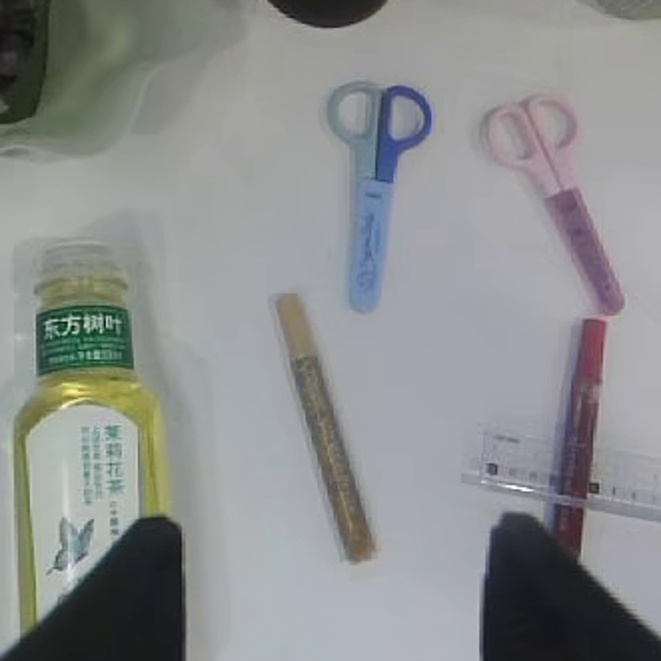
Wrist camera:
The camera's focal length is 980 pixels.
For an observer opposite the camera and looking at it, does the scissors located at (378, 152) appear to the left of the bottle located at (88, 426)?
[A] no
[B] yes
B
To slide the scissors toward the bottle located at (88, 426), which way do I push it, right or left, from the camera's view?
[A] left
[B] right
A
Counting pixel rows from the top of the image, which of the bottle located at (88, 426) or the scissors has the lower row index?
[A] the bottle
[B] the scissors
B
